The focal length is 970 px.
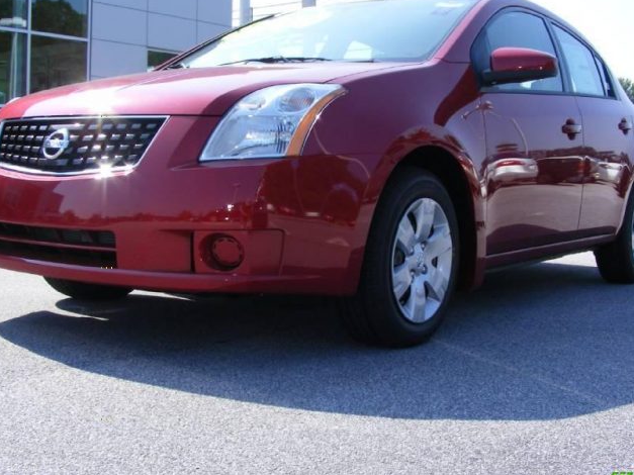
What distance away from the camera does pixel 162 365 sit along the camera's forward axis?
11.7 ft

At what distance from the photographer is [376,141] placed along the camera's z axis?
12.1 feet

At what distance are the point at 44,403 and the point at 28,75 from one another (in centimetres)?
1693

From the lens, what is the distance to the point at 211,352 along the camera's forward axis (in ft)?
12.4

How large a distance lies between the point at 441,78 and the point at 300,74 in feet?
2.26

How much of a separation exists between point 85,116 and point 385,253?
1271 millimetres

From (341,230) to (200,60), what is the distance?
5.99ft

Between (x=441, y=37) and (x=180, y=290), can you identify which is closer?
(x=180, y=290)

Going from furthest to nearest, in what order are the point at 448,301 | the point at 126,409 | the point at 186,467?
1. the point at 448,301
2. the point at 126,409
3. the point at 186,467

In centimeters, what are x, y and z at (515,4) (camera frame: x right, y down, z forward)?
(105, -123, 511)

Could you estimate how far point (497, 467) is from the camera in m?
2.60

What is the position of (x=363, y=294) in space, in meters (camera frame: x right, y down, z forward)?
(0.18, 0.22, 3.72)

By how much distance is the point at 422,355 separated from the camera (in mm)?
3891

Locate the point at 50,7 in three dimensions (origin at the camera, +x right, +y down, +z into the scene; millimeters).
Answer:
(-5363, -4621, 19282)

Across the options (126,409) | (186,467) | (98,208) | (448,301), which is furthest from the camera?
(448,301)

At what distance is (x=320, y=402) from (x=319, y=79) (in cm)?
126

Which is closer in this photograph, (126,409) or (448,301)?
(126,409)

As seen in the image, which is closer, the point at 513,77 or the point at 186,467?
the point at 186,467

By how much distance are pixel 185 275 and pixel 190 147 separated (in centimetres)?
46

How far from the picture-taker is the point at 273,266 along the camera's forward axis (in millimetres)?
3452

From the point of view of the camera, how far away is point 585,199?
17.8ft

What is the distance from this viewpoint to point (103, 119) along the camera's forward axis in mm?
3658

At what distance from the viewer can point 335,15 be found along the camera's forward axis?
4.99m
